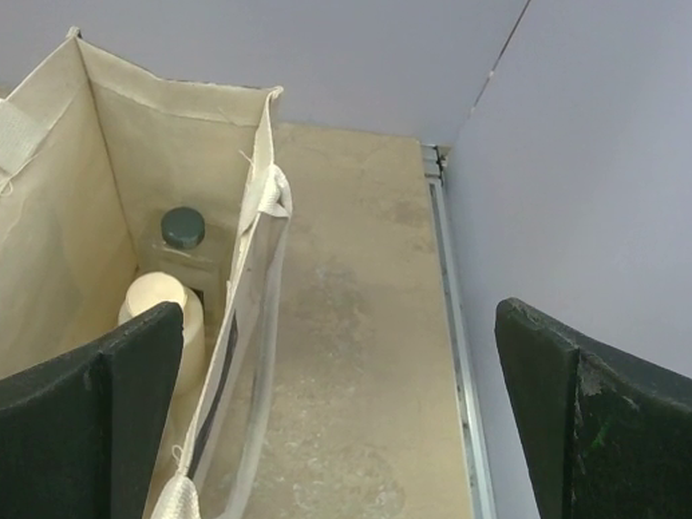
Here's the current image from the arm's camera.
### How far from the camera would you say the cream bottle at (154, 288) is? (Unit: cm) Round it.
Around 42 centimeters

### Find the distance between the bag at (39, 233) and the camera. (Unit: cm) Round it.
Around 35 centimeters

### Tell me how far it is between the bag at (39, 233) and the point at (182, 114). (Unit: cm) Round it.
Around 12 centimeters

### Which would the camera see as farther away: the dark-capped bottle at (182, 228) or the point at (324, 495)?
The point at (324, 495)

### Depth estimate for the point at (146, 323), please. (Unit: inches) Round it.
Around 5 inches

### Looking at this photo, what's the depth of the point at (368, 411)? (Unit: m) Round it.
Around 0.57 meters

